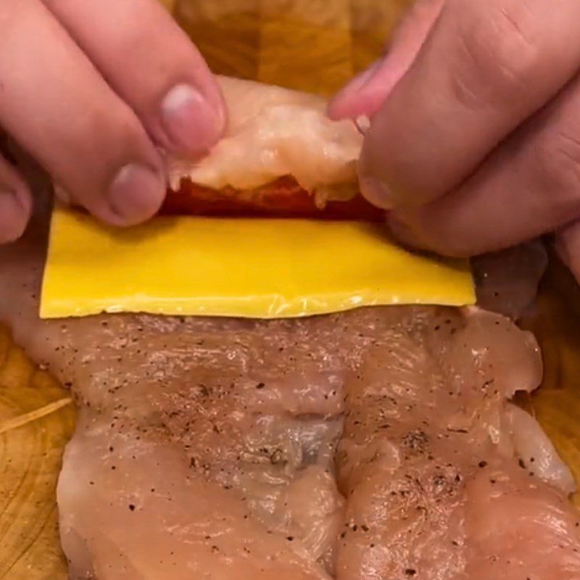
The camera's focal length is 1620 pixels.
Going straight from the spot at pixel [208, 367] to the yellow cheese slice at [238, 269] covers 2.4 centimeters.
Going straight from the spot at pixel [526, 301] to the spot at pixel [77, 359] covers 9.5 centimeters.
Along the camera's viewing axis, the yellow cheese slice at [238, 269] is 33.7 centimeters out.
